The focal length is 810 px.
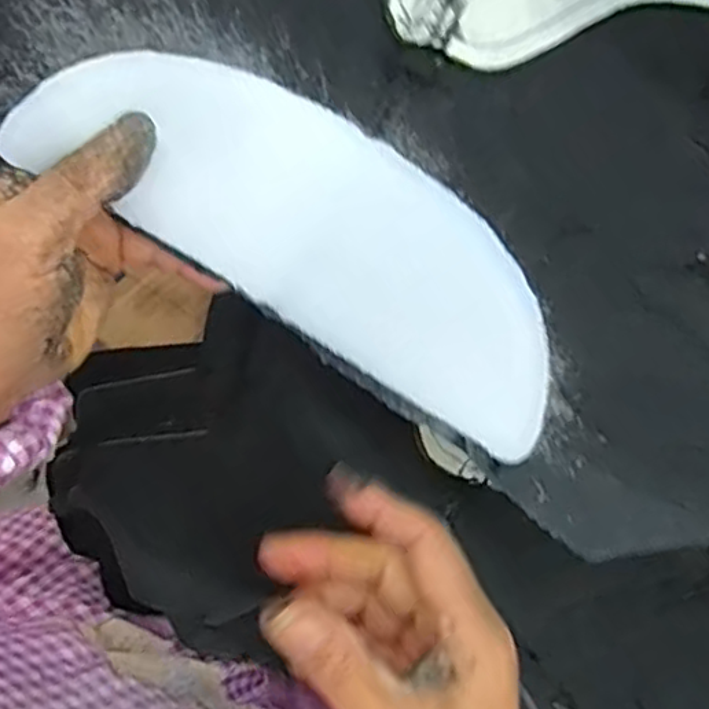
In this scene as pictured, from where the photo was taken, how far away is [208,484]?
419 mm

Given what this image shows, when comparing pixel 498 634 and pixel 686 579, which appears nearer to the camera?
pixel 498 634

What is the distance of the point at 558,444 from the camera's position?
26.2 cm

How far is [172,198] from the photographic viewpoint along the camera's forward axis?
0.962 feet

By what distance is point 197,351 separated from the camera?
1.543ft

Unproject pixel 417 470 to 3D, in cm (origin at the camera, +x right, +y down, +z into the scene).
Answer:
(3.1, 5.7, 39.9)

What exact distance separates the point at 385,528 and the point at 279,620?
69mm

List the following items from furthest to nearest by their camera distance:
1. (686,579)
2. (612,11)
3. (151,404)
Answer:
(151,404) → (686,579) → (612,11)

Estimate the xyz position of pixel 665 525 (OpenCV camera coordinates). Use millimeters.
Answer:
(95, 52, 250)

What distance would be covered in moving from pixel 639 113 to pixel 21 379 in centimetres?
23.4

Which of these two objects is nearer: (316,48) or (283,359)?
(316,48)

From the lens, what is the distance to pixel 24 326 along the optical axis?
0.271 metres

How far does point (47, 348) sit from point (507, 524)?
234mm

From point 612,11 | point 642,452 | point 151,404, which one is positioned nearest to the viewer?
point 642,452

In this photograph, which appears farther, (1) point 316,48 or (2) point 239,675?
(2) point 239,675

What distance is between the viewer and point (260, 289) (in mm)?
308

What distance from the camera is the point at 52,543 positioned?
47.3cm

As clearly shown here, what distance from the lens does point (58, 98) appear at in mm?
265

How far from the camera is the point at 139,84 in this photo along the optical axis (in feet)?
0.897

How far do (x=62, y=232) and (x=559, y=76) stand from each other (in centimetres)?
17.7

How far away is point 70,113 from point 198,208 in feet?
0.176

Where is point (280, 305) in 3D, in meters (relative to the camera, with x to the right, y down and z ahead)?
(-0.028, -0.019, 0.308)
